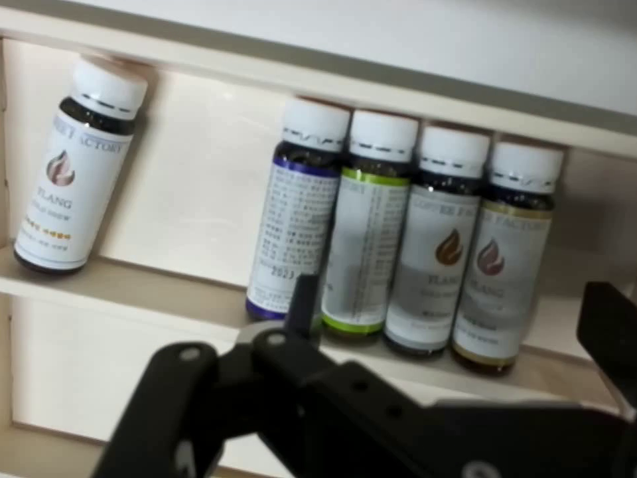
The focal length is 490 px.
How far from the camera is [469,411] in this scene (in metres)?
0.092

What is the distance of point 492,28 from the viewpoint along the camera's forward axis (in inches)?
6.38

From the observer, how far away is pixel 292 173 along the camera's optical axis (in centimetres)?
16.5

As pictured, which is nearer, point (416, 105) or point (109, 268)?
point (416, 105)

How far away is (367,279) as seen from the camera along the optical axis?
17.2 centimetres

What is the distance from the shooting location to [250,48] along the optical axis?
0.179 meters

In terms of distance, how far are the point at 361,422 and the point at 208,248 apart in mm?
133

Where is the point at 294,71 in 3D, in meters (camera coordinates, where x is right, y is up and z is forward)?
(-0.007, 0.054, 0.159)

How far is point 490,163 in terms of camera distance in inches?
6.33

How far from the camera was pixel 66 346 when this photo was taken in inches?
8.79

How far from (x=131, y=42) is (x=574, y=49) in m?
0.147

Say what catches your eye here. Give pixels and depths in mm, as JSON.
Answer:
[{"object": "lone white-labelled bottle", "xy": [77, 178], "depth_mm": 180}]

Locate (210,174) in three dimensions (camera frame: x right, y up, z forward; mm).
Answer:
(-41, 25, 193)

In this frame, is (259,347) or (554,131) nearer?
(259,347)

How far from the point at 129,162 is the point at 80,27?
0.050 meters

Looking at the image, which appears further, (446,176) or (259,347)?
(446,176)

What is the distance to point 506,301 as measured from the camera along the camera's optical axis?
16.7 centimetres

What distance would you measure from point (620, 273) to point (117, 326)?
0.674 ft
